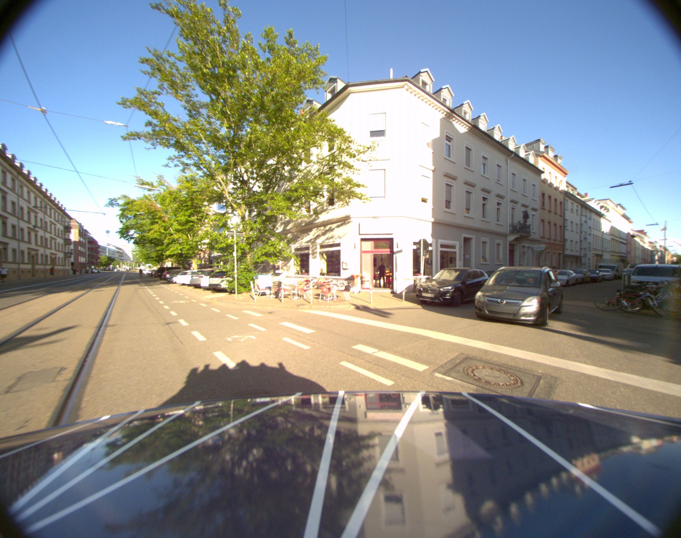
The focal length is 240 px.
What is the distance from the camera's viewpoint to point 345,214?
14.5m

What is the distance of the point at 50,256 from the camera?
46.1m

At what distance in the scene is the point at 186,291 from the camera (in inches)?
711

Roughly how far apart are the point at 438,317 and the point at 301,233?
12.6 m

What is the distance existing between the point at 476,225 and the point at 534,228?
39.6ft

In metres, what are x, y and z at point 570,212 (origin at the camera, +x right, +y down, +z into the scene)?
(31.60, -8.09, 32.99)

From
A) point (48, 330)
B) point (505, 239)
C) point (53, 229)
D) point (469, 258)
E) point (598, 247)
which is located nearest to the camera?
point (48, 330)

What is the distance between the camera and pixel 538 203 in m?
25.8

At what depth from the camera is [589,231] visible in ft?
130

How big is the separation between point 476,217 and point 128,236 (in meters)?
43.2

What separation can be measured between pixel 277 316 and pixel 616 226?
79.9m

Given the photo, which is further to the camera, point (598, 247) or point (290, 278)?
point (598, 247)

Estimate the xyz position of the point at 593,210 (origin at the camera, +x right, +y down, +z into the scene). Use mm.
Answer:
(41649, -10167, 39624)

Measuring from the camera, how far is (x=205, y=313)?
941 centimetres

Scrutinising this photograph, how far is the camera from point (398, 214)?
13.8m

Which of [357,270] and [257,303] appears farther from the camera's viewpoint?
[357,270]

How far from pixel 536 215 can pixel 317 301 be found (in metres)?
27.4

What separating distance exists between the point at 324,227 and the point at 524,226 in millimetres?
20948

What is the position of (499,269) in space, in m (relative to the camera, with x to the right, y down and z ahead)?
(13.81, -0.20, 20.90)

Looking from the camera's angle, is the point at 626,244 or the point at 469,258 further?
the point at 626,244

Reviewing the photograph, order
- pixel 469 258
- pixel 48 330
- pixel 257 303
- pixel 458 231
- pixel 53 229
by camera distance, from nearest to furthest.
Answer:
pixel 48 330 → pixel 257 303 → pixel 458 231 → pixel 469 258 → pixel 53 229

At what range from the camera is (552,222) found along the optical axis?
28.7 m

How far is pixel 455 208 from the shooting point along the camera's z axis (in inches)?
662
